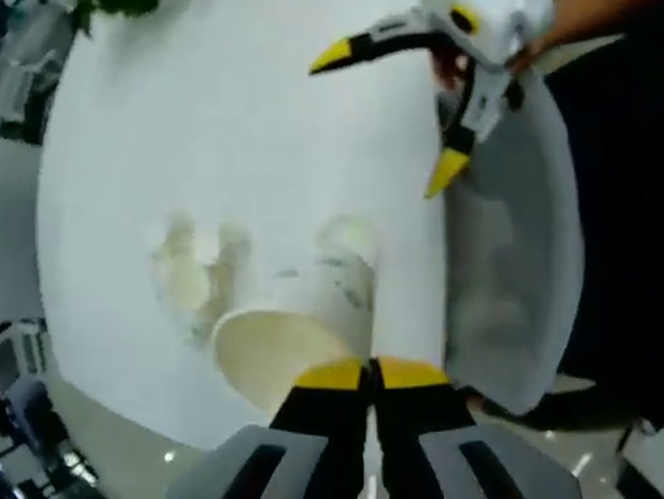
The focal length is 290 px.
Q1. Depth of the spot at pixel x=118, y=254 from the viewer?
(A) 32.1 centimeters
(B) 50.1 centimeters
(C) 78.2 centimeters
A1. (B) 50.1 centimeters

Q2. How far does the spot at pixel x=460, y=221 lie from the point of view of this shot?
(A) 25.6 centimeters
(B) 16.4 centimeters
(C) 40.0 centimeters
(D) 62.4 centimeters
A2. (C) 40.0 centimeters

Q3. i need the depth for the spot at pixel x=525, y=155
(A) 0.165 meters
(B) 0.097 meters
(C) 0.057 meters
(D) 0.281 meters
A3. (D) 0.281 meters

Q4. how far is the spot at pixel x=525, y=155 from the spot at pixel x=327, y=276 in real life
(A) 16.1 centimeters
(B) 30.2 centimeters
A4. (B) 30.2 centimeters

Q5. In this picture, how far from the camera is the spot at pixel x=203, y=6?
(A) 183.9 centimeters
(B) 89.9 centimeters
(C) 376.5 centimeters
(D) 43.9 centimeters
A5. (D) 43.9 centimeters

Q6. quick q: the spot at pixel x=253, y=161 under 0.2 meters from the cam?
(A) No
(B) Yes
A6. (A) No

